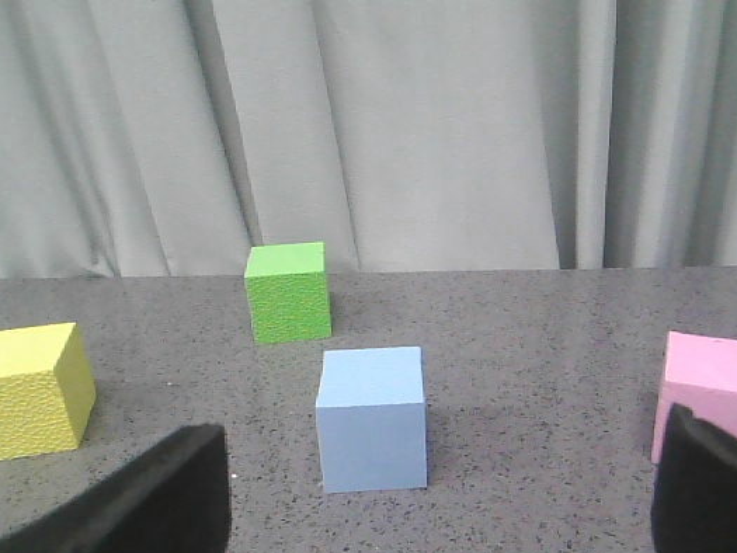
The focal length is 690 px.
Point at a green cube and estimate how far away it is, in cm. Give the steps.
Location: (287, 284)
Opposite edges: (282, 245), (292, 340)
Span in the image = sqrt((292 - 282)^2 + (340 - 245)^2) = 96 px
Physical span ≈ 8.0 cm
Depth = focal length * physical span / span in the image = 690 * 8.0 / 96 = 57.5 cm
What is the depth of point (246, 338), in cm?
56.4
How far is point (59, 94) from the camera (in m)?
0.619
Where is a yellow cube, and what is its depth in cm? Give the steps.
Location: (40, 371)
Opposite edges: (42, 326), (42, 452)
Span in the image = 452 - 326 = 126 px
Physical span ≈ 8.2 cm
Depth = focal length * physical span / span in the image = 690 * 8.2 / 126 = 44.9 cm
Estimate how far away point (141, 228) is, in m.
0.664
